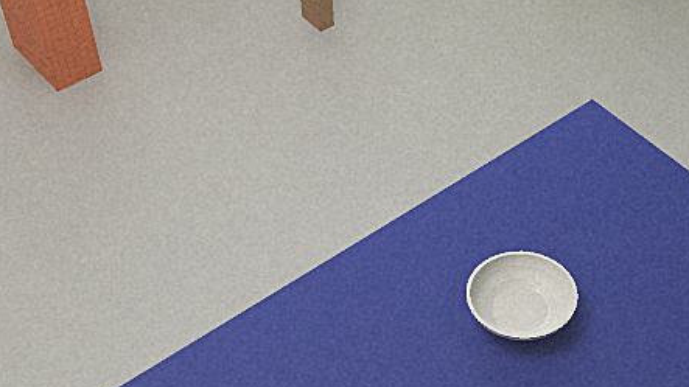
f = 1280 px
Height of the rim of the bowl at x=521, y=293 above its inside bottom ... 23 millimetres
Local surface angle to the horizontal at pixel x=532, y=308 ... 0°
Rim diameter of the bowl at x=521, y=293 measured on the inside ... 93 millimetres
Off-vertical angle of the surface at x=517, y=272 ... 50°
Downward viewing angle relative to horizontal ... 46°
